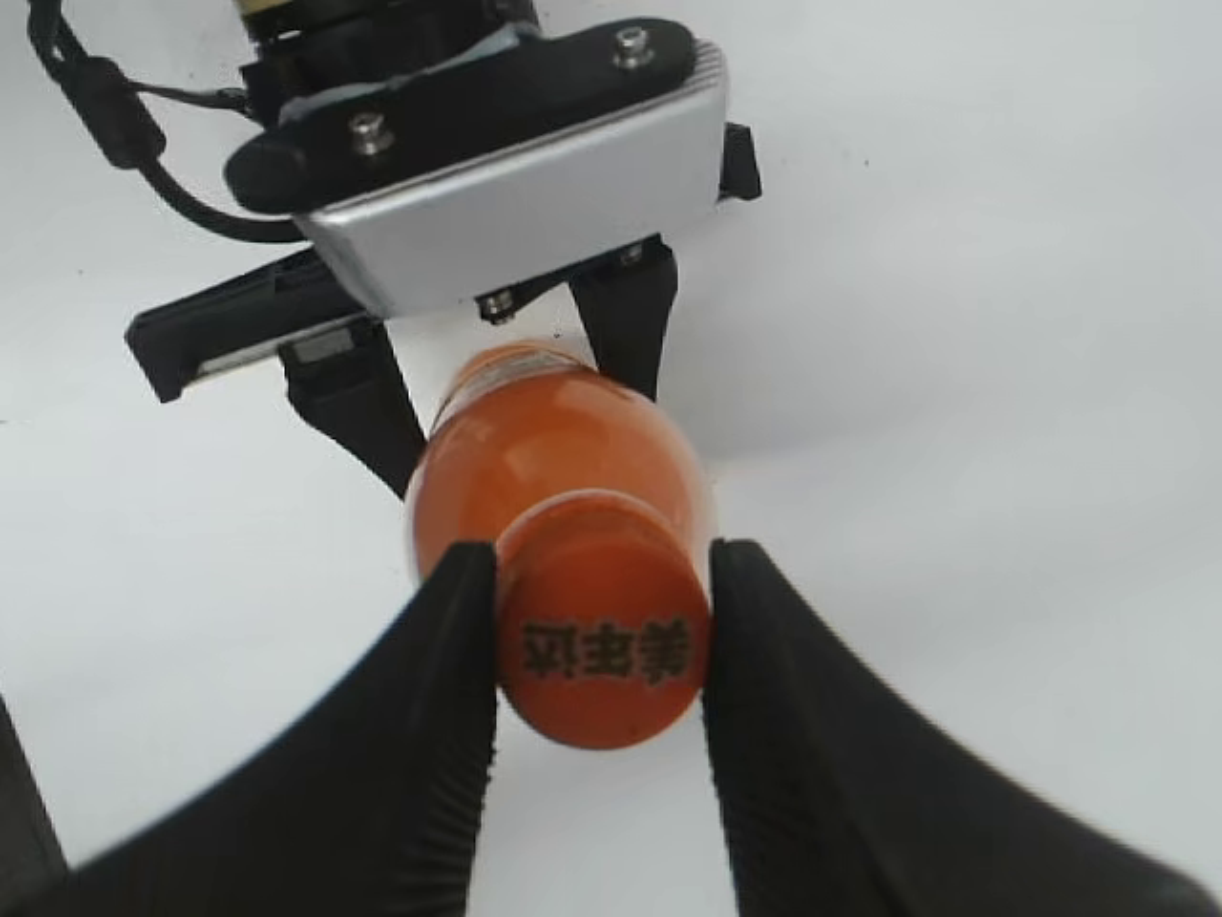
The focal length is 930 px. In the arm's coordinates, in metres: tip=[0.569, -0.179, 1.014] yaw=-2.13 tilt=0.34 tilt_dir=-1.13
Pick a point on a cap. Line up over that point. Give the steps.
Cap: at (600, 646)
Where the gripper would land: (606, 619)
Gap right in the picture ≈ -0.001 m
Gap up in the picture ≈ -0.002 m
Picture right, in the arm's axes = (cos(yaw), sin(yaw)) = (cos(-2.13), sin(-2.13)) = (-0.531, -0.848)
Picture up, in the arm's axes = (-sin(yaw), cos(yaw)) = (0.848, -0.531)
Move = gap right × picture right + gap up × picture up = -0.001 × (-0.531, -0.848) + (-0.002) × (0.848, -0.531) = (-0.001, 0.002) m
Target = tip + move = (0.569, -0.179) + (-0.001, 0.002) = (0.568, -0.177) m
Length of the move = √((-0.001)² + 0.002²) = 0.002 m
Lined up already (within 0.02 m)? 0.002 < 0.02, so yes
